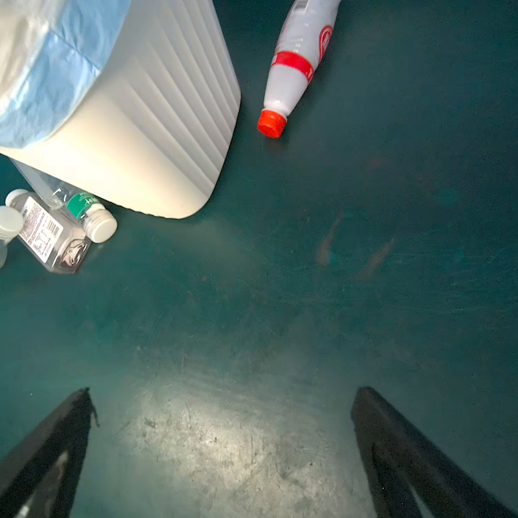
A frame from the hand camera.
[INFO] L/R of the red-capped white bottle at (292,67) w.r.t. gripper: right
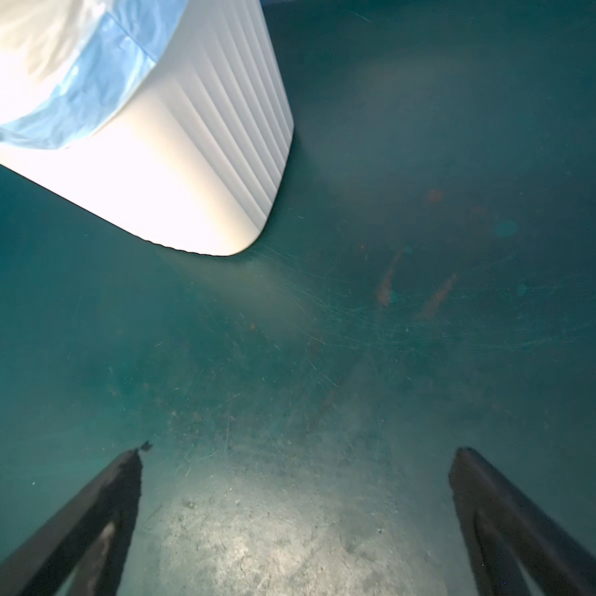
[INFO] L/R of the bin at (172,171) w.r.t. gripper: left
